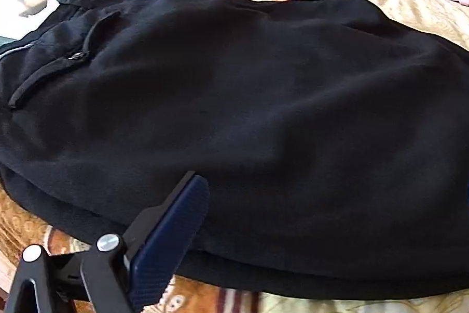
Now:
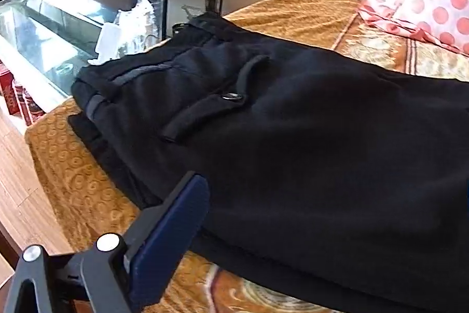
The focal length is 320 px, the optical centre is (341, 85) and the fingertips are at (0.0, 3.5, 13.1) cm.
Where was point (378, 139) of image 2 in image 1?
[226, 68]
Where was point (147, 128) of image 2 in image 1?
out of view
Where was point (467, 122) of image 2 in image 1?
[349, 38]
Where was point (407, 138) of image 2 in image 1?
[263, 62]
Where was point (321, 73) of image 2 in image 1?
[166, 13]
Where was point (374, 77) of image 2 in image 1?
[232, 8]
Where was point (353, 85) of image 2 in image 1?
[201, 18]
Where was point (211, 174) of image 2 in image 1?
[45, 132]
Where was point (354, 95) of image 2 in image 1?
[203, 29]
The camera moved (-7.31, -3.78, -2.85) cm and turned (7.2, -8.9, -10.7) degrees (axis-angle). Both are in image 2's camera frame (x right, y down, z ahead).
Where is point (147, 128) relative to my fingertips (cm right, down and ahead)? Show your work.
In image 1: out of view, so can't triangulate
Estimated depth ~ 16.7 cm
Right of the camera ~ -11.7 cm
Down from the camera ~ 2.6 cm
From the fingertips = (right, down, depth) - fingertips = (-11.7, 2.6, 16.7) - (0.0, 3.5, 13.1) = (-11.7, -0.9, 3.6) cm
Between the fingers? no
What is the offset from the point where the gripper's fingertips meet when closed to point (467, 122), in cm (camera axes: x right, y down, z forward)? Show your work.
In image 1: (349, 38)
Lens distortion: too large to triangulate
Estimated depth ~ 29.1 cm
Right of the camera ~ 12.3 cm
Down from the camera ~ 3.6 cm
From the fingertips = (right, down, depth) - fingertips = (12.3, 3.6, 29.1) - (0.0, 3.5, 13.1) = (12.3, 0.1, 16.0) cm
Between the fingers? no
